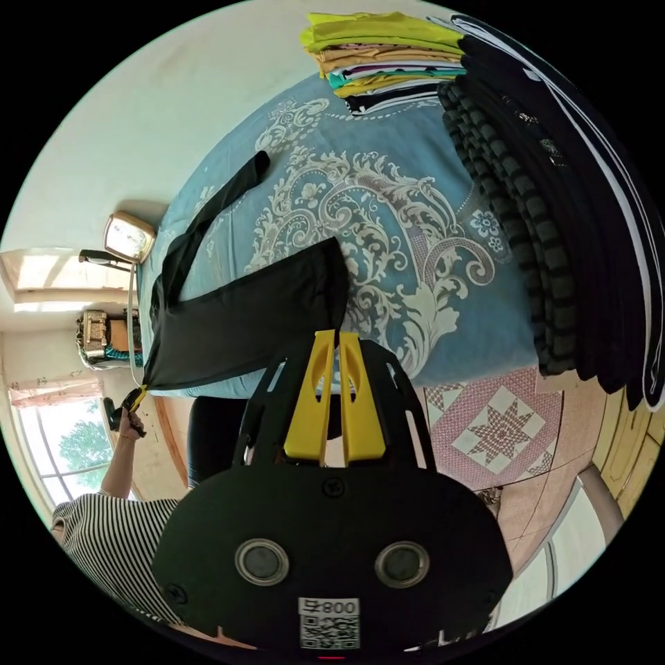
- estimated 3D distance, the point at (256, 170) to the point at (264, 231): 9.1 in
- camera-to-point at (201, 196) distance: 22.5 in
- camera-to-point at (382, 305) distance: 10.9 in
- the point at (290, 262) distance from viewpoint: 13.9 in
- viewer distance to the point at (220, 300): 18.4 in
- nearer the camera, the point at (256, 170) or the point at (316, 297): the point at (316, 297)
- viewer distance to the point at (264, 231): 15.5 in
